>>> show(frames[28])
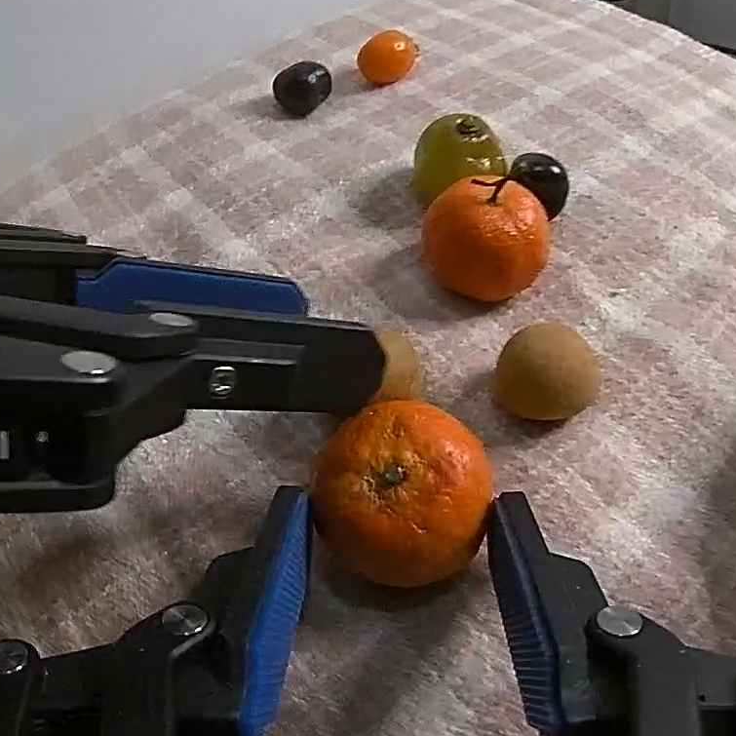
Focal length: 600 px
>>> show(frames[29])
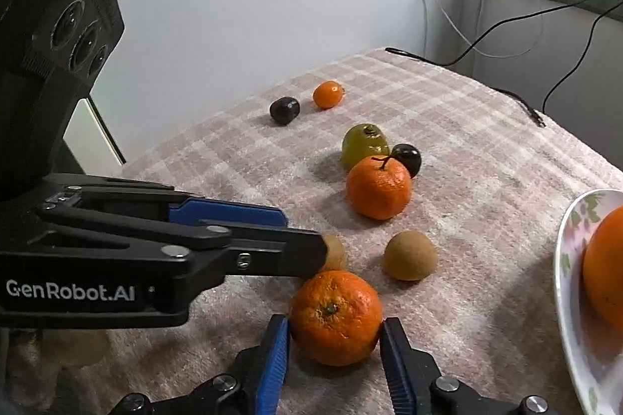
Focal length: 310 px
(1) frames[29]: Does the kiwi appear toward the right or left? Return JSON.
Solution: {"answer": "right"}
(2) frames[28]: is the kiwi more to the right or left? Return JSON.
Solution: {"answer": "right"}
